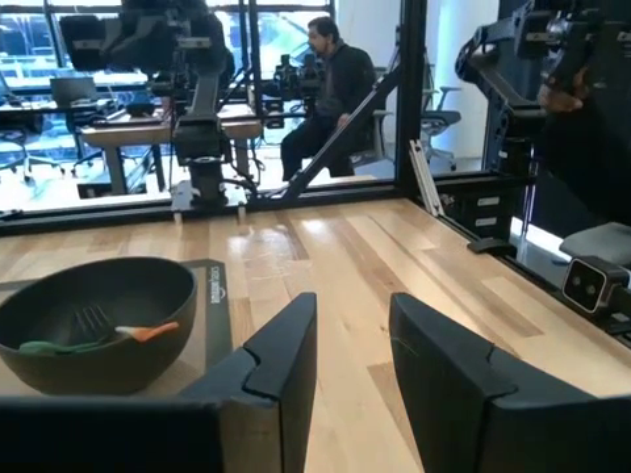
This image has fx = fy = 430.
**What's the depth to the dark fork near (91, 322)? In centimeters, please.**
38.3 centimeters.

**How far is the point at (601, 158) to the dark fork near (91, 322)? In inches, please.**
28.1 inches.

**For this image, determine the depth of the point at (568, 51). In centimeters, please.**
52.2 centimeters.

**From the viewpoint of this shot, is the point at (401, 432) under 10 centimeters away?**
No.

